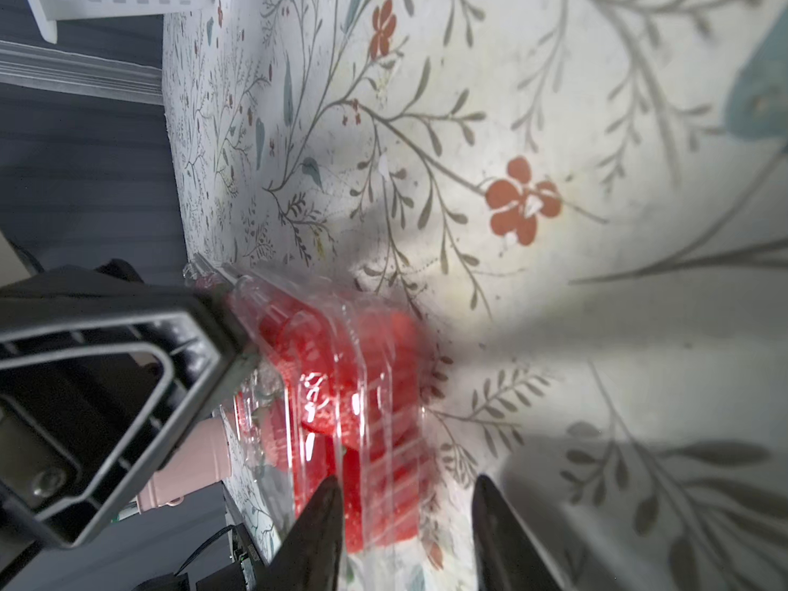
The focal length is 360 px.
approach-axis distance from fingertips to the white basket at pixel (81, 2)	23 centimeters.
the white basket side-to-side offset from the gripper axis	22 centimeters to the left.
the white basket vert. offset from the gripper's centerline, wrist cam	14 centimeters up.
